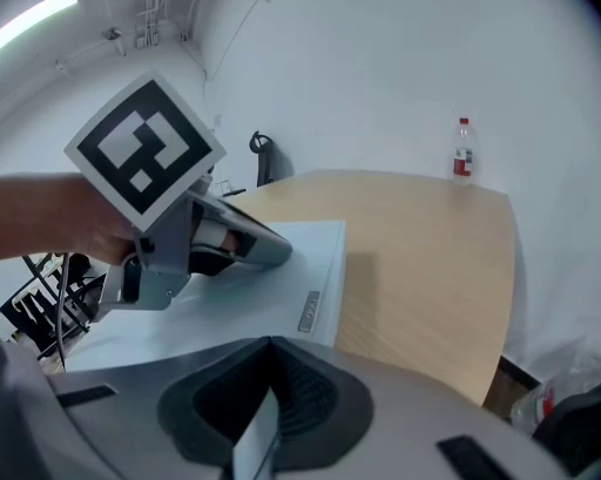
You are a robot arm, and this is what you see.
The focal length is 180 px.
Question: Tell me which of pixel (180,236) and pixel (363,317) sits nearer to the lens.
A. pixel (363,317)
B. pixel (180,236)
Answer: B. pixel (180,236)

Question: How much further away from here is pixel (294,128) than pixel (128,254)?
A. 0.595 m
B. 1.878 m
C. 1.057 m
D. 0.335 m
Answer: C. 1.057 m

Question: distance camera pixel (420,275)
A. 0.218 m
B. 0.448 m
Answer: A. 0.218 m

Question: How far is pixel (331,255) from me, looking through this camera?
A. 0.312 m
B. 0.188 m
C. 0.114 m
Answer: B. 0.188 m

Question: Could you check if pixel (297,265) is closer to the camera than 0.11 m?
A. No
B. Yes
Answer: A. No

Question: Roughly how far is pixel (297,265) from pixel (420,275) in the actual scene?
A. 0.171 m
B. 0.094 m
C. 0.052 m
Answer: A. 0.171 m

